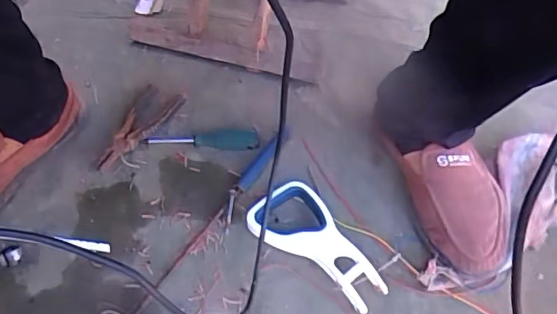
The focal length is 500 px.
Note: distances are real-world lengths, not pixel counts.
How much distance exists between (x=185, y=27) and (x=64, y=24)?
21.8 centimetres

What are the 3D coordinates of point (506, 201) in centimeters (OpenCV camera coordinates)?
(26.1, 5.0, 61.9)

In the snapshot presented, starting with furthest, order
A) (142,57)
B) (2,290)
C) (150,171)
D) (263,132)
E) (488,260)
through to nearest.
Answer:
(142,57) → (263,132) → (150,171) → (488,260) → (2,290)

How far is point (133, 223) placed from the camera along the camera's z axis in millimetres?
574

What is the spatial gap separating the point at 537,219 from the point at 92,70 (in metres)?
0.628

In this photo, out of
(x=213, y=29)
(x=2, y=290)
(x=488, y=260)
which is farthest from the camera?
(x=213, y=29)

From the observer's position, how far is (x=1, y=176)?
54.9 cm

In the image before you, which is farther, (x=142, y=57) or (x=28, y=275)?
(x=142, y=57)

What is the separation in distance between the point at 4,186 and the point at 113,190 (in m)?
0.126

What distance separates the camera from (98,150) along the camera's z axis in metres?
0.624

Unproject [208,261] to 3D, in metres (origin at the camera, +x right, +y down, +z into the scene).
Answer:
(-0.080, 0.116, 0.559)

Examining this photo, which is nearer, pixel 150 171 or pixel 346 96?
pixel 150 171

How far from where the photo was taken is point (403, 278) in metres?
0.573

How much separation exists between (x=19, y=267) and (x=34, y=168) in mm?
132

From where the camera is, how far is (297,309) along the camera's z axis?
1.733ft

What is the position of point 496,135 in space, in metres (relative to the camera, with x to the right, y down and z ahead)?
(0.295, -0.030, 0.724)

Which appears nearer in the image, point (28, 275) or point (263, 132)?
point (28, 275)

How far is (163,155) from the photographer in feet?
2.094

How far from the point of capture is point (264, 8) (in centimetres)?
75.5

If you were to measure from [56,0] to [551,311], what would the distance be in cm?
86.1

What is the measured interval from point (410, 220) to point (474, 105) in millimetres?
172

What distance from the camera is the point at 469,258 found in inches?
22.15

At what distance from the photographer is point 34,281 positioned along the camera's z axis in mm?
517
